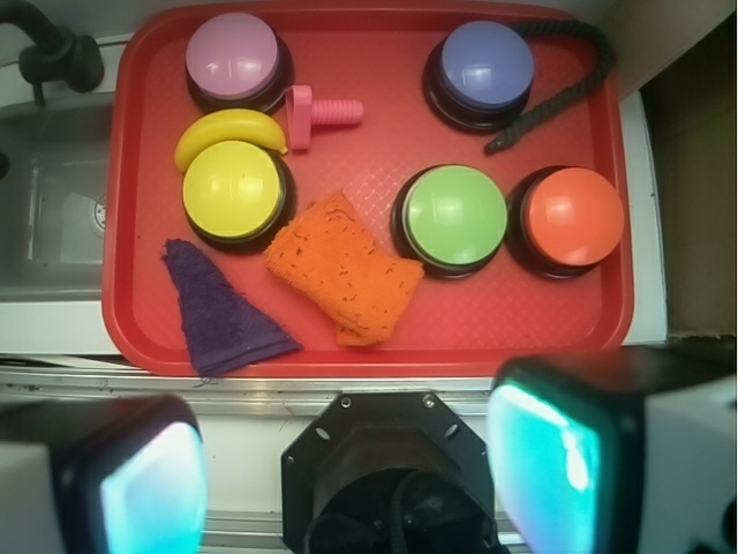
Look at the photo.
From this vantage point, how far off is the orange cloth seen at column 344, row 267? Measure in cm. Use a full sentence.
The camera sees the orange cloth seen at column 344, row 267 at a depth of 26.3 cm.
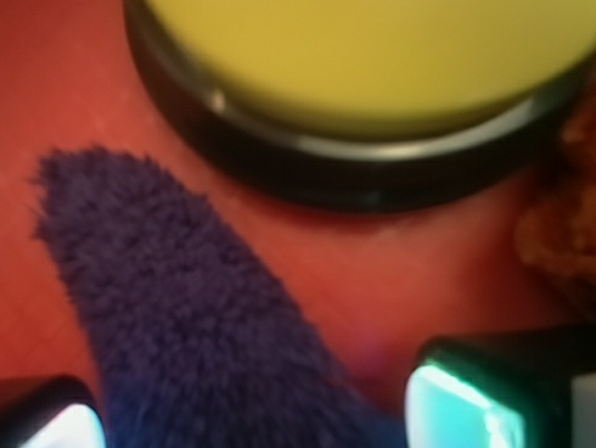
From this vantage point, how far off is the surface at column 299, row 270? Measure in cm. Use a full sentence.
The camera sees the surface at column 299, row 270 at a depth of 7.7 cm.
